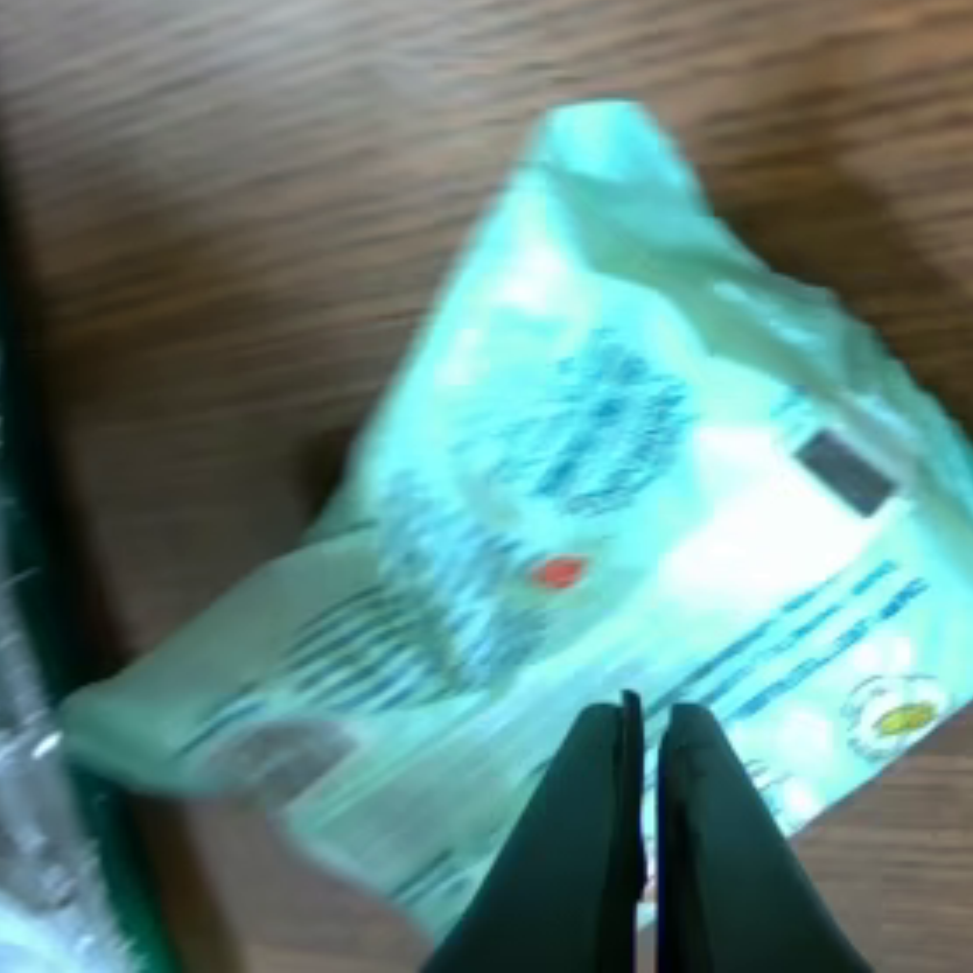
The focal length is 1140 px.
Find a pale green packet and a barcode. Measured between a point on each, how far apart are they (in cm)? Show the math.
Pale green packet: pixel (670, 505), depth ≈ 12.1 cm
Barcode: pixel (834, 460), depth ≈ 11.4 cm
Difference across the image ≈ 1.7 cm
Depth difference = 12.1 − 11.4 = 0.7 cm
Distance = √(difference across the image² + depth difference²) = √(1.7² + 0.7²) = 1.8 cm
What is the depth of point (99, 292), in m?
0.175
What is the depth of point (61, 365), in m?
0.184
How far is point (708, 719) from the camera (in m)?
0.088
